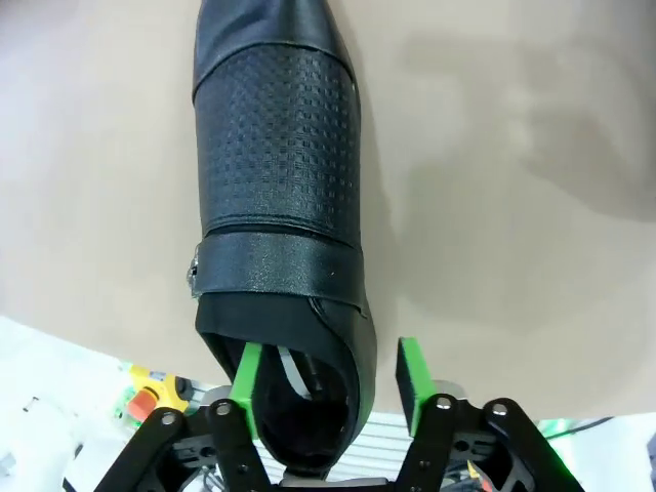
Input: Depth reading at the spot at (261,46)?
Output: 14.1 centimeters
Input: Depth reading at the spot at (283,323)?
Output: 13.0 centimeters
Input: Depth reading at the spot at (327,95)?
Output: 14.4 centimeters
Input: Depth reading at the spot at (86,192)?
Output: 24.8 centimeters
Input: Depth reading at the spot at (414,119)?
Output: 17.7 centimeters
